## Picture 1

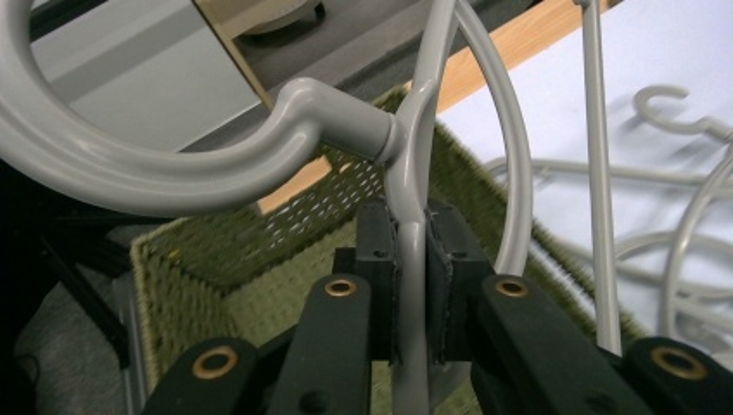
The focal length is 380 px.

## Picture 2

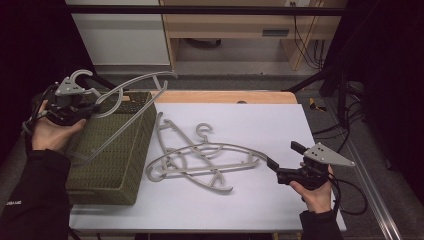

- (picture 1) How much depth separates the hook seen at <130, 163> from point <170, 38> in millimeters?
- 1078 mm.
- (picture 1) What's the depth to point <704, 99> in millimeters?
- 361 mm.
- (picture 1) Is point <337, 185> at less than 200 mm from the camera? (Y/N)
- N.
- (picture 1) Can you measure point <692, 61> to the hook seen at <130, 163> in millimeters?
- 517 mm.
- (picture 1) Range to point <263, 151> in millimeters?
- 69 mm.
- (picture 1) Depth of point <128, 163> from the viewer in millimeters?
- 62 mm.
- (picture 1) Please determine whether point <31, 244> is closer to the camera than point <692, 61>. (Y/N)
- N.
